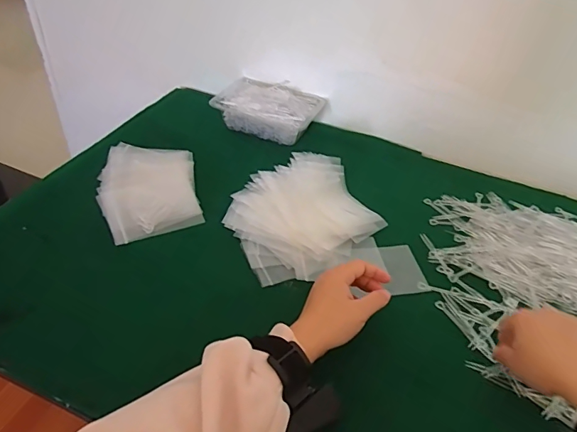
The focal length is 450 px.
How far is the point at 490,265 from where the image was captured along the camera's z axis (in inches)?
23.11

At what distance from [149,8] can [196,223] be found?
0.614 metres

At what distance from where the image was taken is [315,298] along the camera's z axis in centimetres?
46.9

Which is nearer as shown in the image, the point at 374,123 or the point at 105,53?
the point at 374,123

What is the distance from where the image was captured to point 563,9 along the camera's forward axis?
712mm

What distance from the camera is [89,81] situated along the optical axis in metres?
1.019

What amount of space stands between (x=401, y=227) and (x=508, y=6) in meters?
0.435

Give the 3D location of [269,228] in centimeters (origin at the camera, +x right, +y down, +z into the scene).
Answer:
(-2.5, 1.7, 59.7)

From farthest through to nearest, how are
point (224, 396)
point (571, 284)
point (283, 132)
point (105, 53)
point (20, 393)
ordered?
point (20, 393), point (105, 53), point (283, 132), point (571, 284), point (224, 396)

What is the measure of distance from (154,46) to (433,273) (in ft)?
2.650

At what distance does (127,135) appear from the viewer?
29.01 inches

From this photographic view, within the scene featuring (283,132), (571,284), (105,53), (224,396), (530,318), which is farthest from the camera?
(105,53)

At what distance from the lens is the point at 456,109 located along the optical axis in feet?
2.657

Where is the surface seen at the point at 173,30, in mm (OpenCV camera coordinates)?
(-263, -421, 1024)

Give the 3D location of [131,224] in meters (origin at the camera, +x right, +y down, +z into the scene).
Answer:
(-0.206, 0.011, 0.591)

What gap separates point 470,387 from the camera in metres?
0.553

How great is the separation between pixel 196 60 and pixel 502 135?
70.0 cm

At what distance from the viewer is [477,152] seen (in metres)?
0.786

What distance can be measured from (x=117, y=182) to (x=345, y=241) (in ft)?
1.089

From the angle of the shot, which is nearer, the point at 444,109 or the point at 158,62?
the point at 444,109

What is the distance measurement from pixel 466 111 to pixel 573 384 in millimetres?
567

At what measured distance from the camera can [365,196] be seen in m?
0.678

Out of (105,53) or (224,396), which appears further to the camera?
(105,53)
